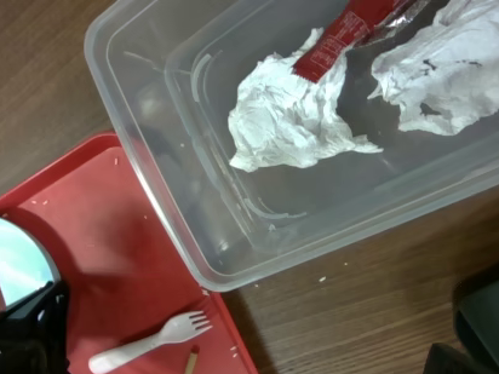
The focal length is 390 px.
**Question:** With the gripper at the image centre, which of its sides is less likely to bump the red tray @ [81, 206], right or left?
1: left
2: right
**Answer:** 2: right

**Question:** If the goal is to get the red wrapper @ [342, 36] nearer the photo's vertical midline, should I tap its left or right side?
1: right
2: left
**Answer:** 1: right

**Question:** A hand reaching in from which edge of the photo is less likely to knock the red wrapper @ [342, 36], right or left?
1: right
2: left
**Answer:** 2: left

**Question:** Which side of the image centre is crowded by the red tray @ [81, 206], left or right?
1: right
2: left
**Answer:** 2: left

